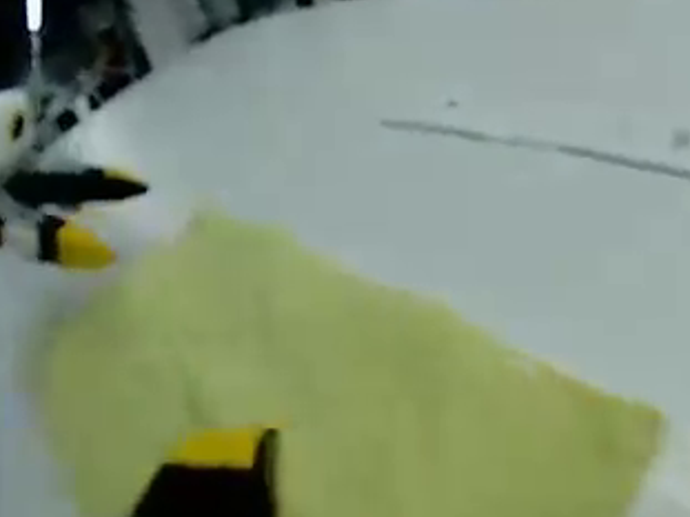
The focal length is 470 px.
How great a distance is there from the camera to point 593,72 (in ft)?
1.175

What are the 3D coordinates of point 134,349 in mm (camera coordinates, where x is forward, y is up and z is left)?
(291, -61, 146)

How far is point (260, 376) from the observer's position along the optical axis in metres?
0.230

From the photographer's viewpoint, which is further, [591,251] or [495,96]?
[495,96]

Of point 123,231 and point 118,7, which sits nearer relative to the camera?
point 123,231

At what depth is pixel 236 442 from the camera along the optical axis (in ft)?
0.356

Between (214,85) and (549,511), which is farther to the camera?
(214,85)

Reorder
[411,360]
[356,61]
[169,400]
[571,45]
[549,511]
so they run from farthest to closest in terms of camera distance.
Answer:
[356,61]
[571,45]
[169,400]
[411,360]
[549,511]

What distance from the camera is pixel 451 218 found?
0.901 feet

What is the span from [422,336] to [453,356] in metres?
0.020

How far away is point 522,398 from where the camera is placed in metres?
0.165

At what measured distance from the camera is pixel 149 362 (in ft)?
0.895

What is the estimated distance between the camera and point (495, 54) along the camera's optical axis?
46.8 centimetres

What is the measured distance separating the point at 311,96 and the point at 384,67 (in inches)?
3.90

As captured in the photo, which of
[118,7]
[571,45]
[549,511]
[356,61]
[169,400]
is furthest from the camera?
[118,7]

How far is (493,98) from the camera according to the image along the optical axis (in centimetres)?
37.8

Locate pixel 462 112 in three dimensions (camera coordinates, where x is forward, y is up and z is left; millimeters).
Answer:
(378, 126, -98)

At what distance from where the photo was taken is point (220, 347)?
0.259 m

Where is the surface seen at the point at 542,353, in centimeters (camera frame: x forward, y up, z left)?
(18.2, -4.2, -8.2)

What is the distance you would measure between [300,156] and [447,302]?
0.825 ft

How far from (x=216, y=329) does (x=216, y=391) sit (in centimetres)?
4.9

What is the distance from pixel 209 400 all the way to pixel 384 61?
0.490 meters

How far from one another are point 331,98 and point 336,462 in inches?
17.30
